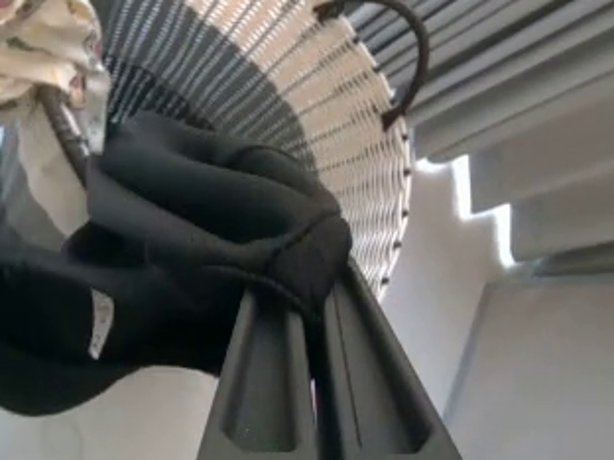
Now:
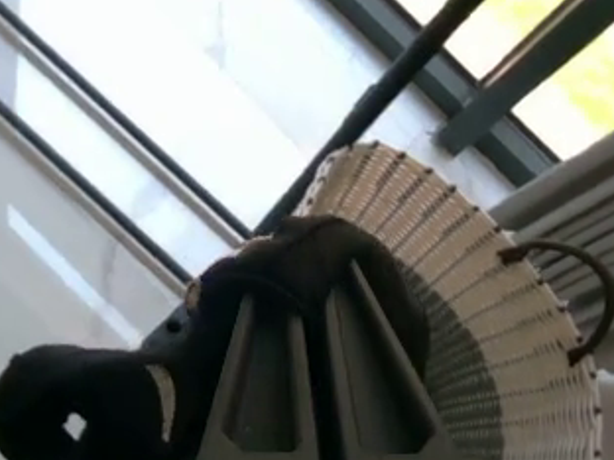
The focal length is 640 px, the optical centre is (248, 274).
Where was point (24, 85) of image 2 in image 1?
out of view
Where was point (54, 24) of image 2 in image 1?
out of view
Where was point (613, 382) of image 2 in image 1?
[432, 171]
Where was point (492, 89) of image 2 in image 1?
out of view
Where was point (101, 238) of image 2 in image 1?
out of view
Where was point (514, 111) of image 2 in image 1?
out of view
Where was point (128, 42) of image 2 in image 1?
out of view
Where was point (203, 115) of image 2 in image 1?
out of view
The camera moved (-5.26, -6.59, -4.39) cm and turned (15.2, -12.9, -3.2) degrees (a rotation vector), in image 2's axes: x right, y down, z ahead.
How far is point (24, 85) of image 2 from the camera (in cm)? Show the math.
Same point in image 1: out of view, so can't triangulate
Depth by eye ≈ 108.1 cm
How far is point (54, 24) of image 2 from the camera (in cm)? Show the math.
Same point in image 1: out of view, so can't triangulate
Depth by eye ≈ 114.3 cm
